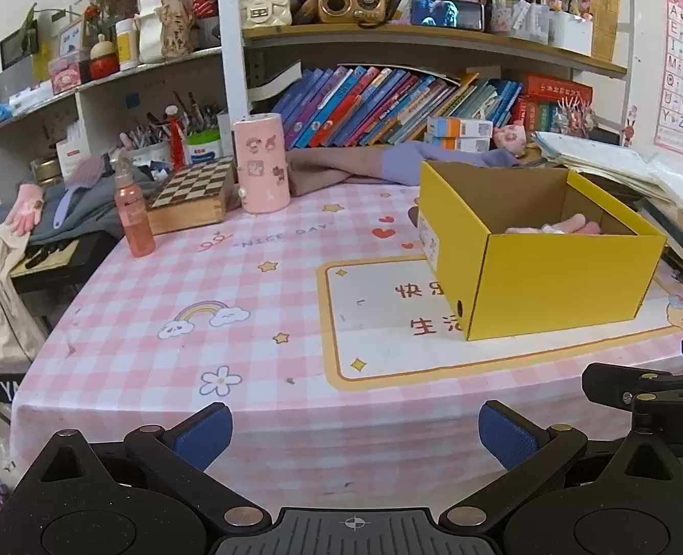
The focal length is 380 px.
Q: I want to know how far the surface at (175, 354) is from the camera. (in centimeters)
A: 36.2 cm
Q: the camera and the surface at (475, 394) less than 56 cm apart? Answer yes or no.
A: Yes
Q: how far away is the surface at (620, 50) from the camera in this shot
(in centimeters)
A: 66.9 cm
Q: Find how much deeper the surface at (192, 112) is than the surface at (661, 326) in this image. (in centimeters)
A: 56.2 cm
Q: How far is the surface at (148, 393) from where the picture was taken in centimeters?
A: 31.8 cm
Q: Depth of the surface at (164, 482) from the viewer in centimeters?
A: 6.5 cm
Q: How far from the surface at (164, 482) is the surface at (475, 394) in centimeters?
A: 29.3 cm
